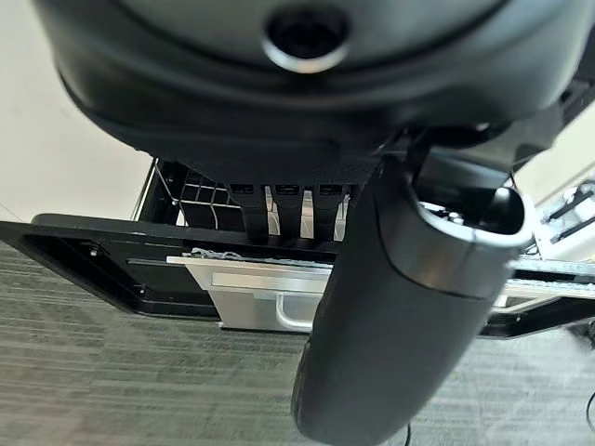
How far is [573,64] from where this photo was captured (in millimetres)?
45

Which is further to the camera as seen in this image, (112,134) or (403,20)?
(112,134)

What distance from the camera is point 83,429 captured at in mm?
558

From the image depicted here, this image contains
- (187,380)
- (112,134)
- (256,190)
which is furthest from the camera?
(187,380)

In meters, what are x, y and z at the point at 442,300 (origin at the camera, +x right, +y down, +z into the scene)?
(0.029, 0.014, 0.061)

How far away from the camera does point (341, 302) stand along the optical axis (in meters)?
0.074

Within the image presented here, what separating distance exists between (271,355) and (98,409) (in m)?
0.368

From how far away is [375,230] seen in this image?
0.062m

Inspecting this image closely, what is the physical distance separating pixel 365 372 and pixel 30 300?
2.946 ft

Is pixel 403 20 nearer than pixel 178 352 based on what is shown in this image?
Yes

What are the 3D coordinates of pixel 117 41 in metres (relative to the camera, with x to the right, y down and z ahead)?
(-0.032, -0.032, 0.047)

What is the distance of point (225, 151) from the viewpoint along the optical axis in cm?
6.6

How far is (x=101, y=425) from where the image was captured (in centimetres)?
57.0

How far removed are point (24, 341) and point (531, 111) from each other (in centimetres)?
91.6

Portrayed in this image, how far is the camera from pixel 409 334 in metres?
0.067

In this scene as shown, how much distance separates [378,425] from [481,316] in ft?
0.166

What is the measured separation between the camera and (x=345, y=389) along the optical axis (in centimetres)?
8.3

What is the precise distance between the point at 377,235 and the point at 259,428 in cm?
68.4

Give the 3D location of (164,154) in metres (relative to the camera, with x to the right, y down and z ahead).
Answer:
(-0.035, -0.019, 0.068)

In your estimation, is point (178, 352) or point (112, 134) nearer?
point (112, 134)

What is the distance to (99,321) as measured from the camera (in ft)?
2.153

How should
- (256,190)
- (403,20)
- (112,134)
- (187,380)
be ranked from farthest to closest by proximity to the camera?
(187,380) > (256,190) > (112,134) > (403,20)

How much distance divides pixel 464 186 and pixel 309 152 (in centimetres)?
3.4
